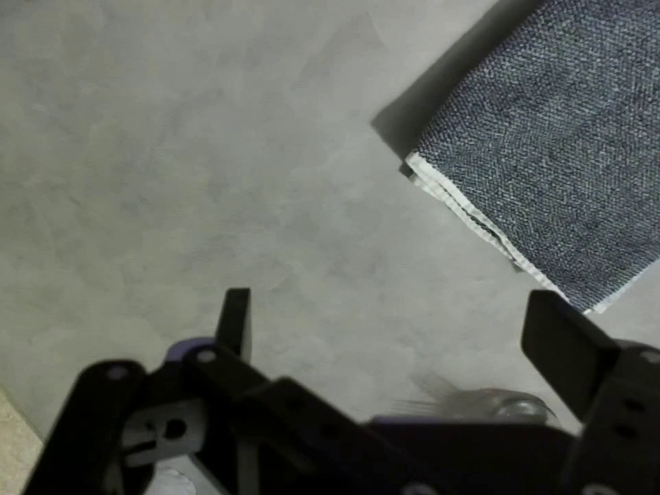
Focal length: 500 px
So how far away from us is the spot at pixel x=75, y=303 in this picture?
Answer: 20.1 inches.
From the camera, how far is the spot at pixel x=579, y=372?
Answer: 5.3 inches.
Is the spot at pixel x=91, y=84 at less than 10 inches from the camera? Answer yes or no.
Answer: No.
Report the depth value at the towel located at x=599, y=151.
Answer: 16.8 inches.
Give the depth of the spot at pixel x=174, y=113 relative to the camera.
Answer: 16.6 inches.
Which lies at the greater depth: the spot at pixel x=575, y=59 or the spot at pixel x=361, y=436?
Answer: The spot at pixel x=575, y=59.
